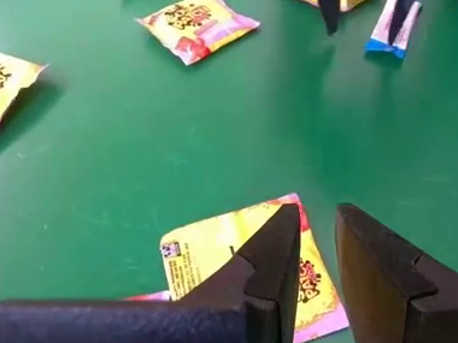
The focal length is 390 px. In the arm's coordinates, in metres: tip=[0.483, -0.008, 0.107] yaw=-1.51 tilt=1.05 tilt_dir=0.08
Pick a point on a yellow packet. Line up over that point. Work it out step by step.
Yellow packet: pixel (210, 249)
Spot straight below the gripper: (313, 335)
Error right in the image ~ -0.056 m
Error up in the image ~ 0.041 m
Image right, in the arm's axes = (cos(yaw), sin(yaw)) = (cos(-1.51), sin(-1.51)) = (0.061, -0.998)
Image up, in the arm's axes = (-sin(yaw), cos(yaw)) = (0.998, 0.061)
Move = error right * image right + error up * image up = -0.056 * (0.061, -0.998) + 0.041 * (0.998, 0.061) = (0.038, 0.058) m
New position = tip + move = (0.483, -0.008) + (0.038, 0.058) = (0.521, 0.050) m
Length of the move = sqrt(0.038**2 + 0.058**2) = 0.069 m
Lined up before moving (within 0.02 m)? 0.069 >= 0.02, so no
